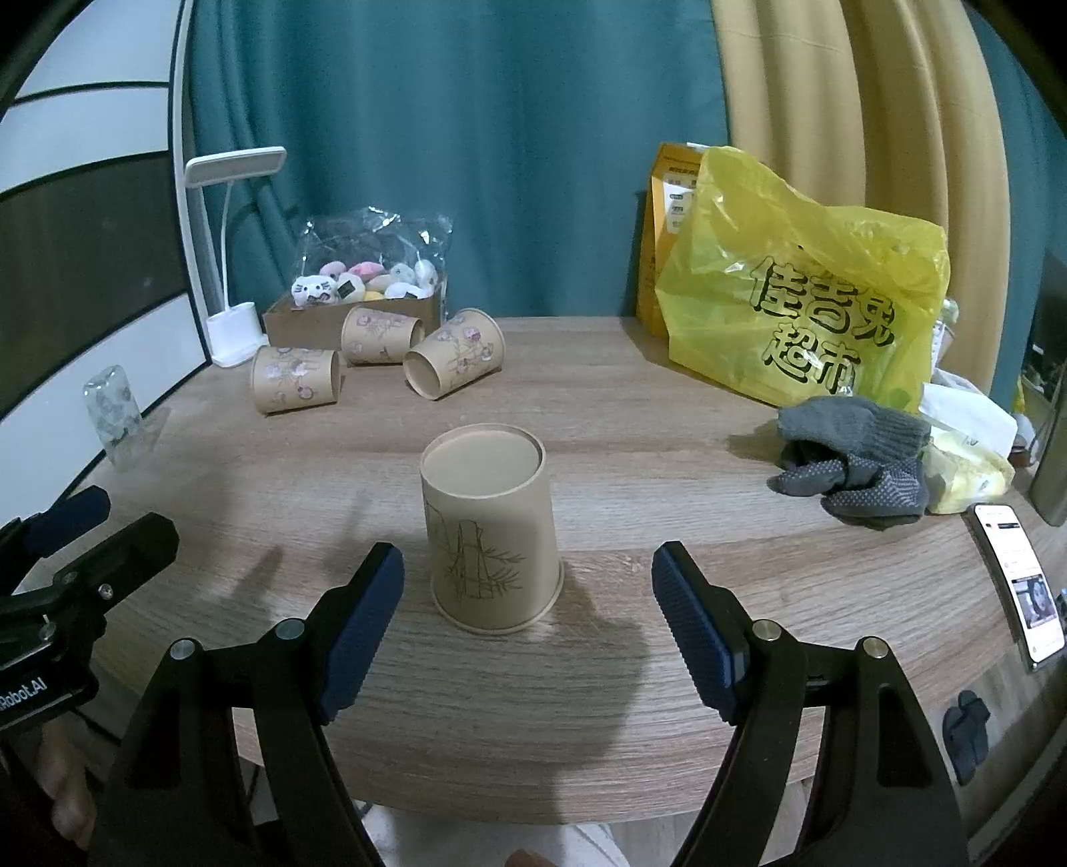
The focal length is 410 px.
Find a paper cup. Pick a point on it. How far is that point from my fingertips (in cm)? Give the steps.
Where the fingertips would meet: at (530, 551), depth ≈ 12.9 cm
Paper cup: at (491, 527), depth ≈ 15.7 cm
Forward = object depth − fingertip depth = 15.7 − 12.9 = 2.8 cm
Right of the fingertips ≈ -1.5 cm
Down from the fingertips ≈ -0.2 cm
Total distance = √(forward² + right² + down²) = √(2.8² + (-1.5)² + (-0.2)²) = 3.2 cm
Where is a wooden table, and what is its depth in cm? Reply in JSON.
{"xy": [667, 427], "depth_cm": 33.5}
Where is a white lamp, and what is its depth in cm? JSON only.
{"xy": [224, 267], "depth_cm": 47.8}
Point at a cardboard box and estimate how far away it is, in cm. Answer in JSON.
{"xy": [301, 321], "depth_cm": 47.8}
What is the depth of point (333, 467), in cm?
30.0
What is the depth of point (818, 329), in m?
0.315
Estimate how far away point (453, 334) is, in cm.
37.5
